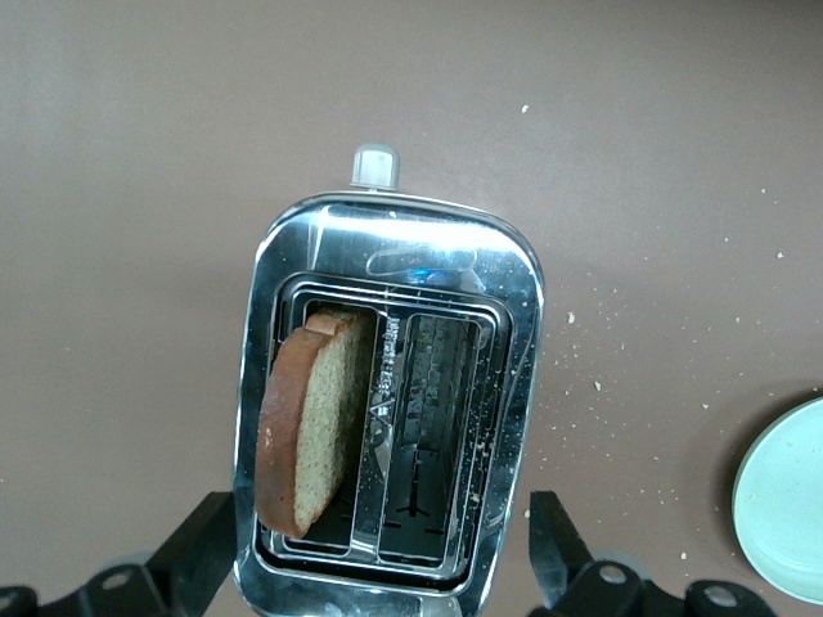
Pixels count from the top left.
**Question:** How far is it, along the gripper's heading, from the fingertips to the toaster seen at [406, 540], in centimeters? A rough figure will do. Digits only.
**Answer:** 11

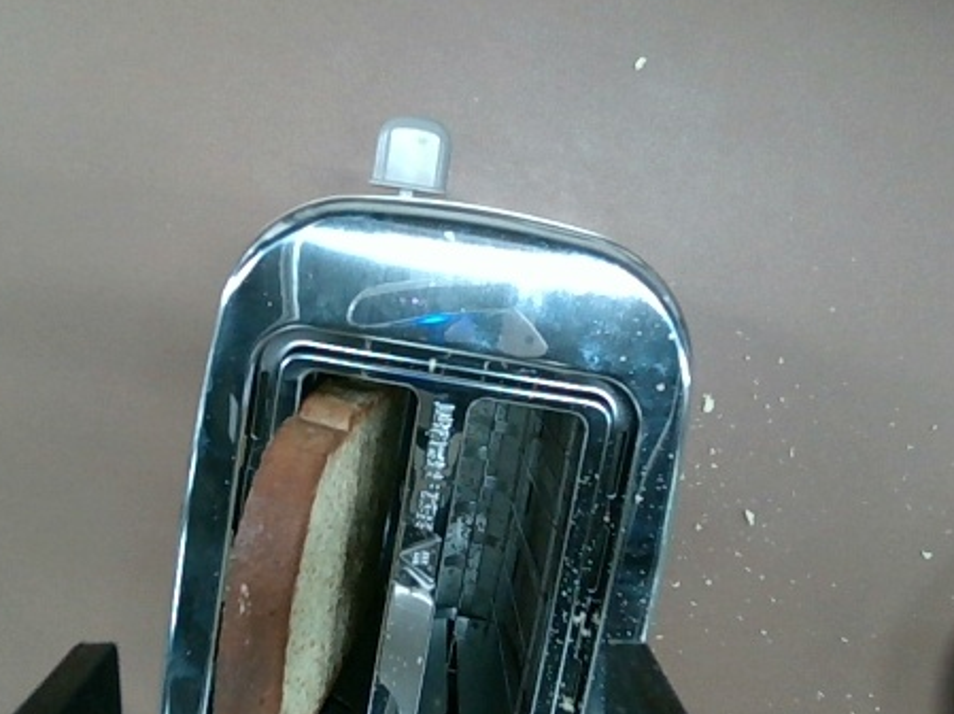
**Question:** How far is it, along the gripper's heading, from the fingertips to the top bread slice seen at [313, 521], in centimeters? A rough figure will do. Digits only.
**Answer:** 6

